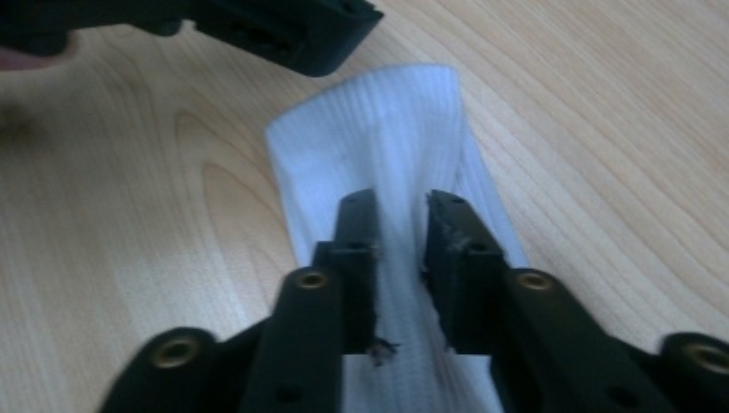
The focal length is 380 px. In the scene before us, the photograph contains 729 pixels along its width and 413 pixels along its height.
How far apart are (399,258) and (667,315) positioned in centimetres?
9.0

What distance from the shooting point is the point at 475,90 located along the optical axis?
14.5cm

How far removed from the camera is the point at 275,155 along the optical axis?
0.125 meters

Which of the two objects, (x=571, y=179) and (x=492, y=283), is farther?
(x=571, y=179)

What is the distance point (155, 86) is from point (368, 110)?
0.102m

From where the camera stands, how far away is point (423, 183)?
0.103 metres

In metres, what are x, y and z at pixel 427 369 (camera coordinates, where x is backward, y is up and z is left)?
(-0.083, -0.036, -0.014)

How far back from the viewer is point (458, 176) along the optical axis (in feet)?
0.387

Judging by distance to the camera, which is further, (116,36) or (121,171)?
(116,36)

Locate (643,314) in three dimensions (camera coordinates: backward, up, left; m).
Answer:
(-0.114, -0.033, -0.086)

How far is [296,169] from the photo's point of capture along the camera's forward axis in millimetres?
118

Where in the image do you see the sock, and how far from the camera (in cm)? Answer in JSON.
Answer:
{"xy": [387, 110], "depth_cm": 11.0}

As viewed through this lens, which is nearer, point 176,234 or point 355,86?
point 355,86

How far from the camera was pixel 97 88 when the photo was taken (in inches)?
6.19

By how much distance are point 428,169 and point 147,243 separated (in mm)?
102

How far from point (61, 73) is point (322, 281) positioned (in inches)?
6.77

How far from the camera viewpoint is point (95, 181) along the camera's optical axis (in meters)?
0.142

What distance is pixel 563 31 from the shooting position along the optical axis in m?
0.152
